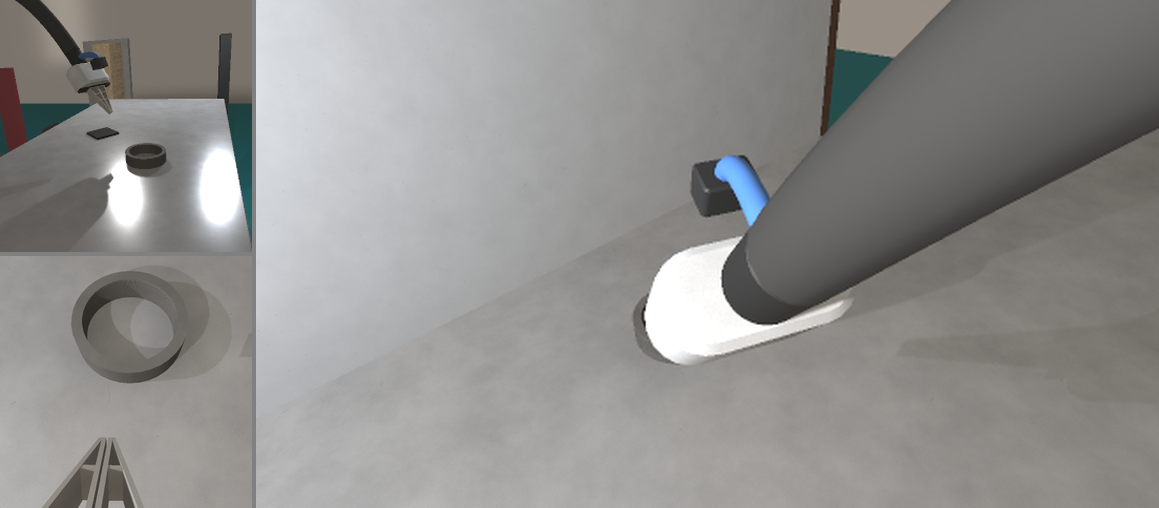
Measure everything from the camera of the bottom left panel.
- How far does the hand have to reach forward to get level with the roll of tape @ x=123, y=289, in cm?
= 16.0
